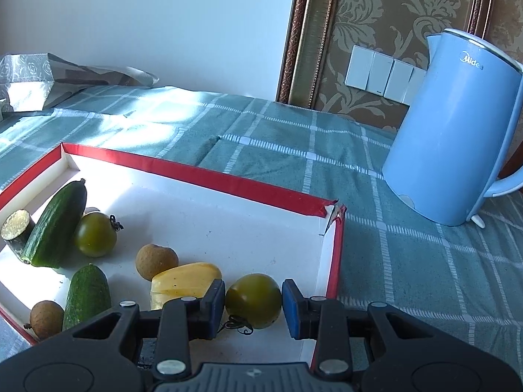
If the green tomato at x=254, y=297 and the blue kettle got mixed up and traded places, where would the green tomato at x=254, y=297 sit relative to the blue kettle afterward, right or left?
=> right
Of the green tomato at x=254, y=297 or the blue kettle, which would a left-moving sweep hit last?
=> the green tomato
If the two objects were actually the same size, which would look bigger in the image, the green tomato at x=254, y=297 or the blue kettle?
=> the green tomato
